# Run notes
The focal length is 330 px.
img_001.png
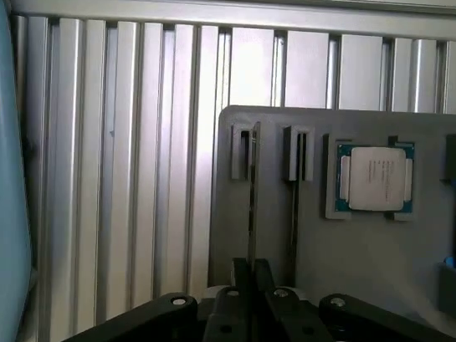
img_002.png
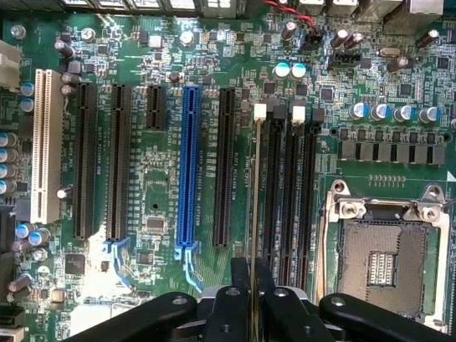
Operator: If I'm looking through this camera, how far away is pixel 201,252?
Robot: 20 centimetres
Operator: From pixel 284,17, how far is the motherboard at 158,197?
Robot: 13 centimetres
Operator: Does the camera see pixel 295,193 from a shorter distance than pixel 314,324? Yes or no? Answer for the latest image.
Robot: No
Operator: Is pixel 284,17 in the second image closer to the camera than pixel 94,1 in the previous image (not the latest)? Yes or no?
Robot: Yes
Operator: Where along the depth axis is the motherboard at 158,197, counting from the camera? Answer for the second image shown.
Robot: 20 centimetres
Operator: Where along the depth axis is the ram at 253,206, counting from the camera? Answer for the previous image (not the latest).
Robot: 23 centimetres
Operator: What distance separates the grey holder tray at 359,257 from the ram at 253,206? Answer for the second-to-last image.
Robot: 8 centimetres
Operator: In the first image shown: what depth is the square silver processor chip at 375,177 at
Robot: 22 centimetres
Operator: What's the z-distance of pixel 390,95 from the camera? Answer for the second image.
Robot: 19 centimetres
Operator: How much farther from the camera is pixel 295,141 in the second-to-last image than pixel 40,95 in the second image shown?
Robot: 3 centimetres
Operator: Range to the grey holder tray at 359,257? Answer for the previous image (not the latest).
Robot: 23 centimetres
